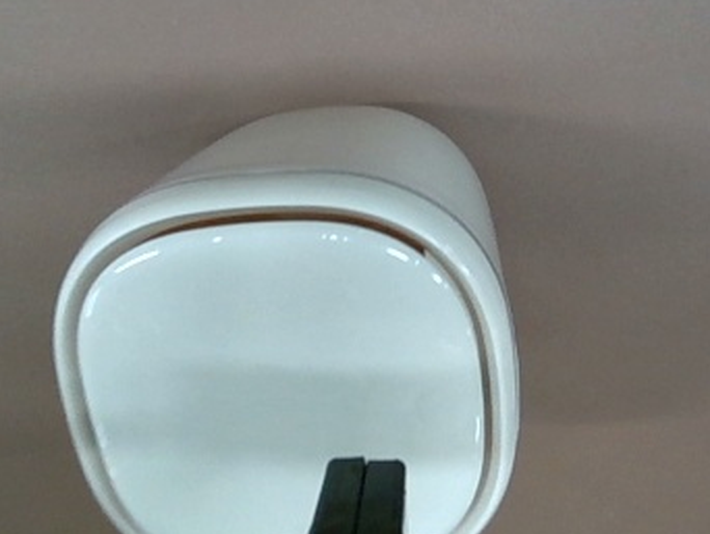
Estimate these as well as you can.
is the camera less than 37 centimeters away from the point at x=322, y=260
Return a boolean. true
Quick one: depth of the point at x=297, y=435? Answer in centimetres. 23.2 centimeters
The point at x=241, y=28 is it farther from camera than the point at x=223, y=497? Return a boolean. true
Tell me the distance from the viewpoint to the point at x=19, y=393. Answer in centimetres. 39.5 centimeters
